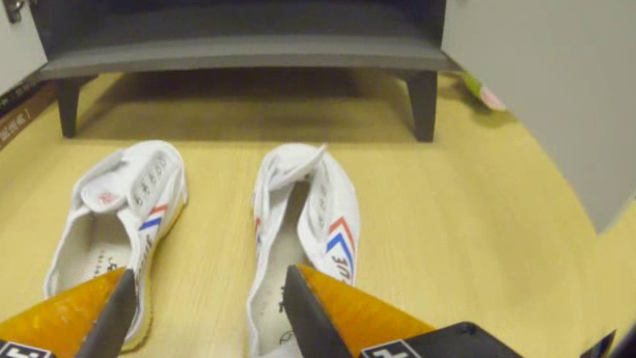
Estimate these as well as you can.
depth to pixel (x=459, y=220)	0.323 m
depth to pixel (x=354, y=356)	0.090 m
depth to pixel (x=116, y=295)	0.108 m
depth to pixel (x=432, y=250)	0.294 m
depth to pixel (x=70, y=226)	0.179 m
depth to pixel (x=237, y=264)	0.264 m
